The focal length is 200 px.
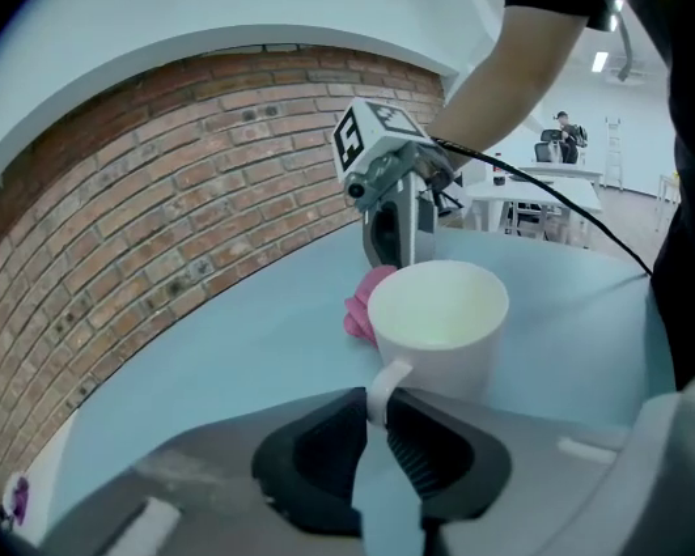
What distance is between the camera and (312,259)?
20.06 inches

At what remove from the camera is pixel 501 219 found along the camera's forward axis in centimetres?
67.4

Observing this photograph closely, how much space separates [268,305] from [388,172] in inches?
12.40

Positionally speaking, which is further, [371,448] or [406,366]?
[371,448]

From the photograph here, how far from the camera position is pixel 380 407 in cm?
9.2

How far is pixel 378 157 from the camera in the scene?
0.579 ft

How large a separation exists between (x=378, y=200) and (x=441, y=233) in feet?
0.893

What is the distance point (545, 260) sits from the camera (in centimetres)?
21.1

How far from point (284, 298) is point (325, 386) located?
8.95 inches

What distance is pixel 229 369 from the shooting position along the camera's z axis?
248 mm

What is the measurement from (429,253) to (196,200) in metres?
0.576

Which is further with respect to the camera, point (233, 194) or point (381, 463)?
point (233, 194)

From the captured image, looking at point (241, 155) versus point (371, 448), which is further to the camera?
point (241, 155)

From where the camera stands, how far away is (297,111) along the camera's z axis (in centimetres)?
51.7

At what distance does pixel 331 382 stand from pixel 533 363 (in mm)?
190

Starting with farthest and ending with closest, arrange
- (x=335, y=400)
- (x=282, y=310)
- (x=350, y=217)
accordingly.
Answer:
(x=350, y=217)
(x=282, y=310)
(x=335, y=400)

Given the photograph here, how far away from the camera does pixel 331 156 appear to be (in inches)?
24.34

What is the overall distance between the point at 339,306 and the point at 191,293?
1.508 ft

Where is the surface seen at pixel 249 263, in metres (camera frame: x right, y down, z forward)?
(-0.289, -0.044, 0.560)

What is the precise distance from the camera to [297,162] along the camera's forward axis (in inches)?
22.30

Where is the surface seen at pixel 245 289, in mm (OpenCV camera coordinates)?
(-262, 28, 484)

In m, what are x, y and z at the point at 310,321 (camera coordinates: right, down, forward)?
(-0.055, 0.064, 0.288)

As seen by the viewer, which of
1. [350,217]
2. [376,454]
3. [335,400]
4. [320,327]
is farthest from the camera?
[350,217]
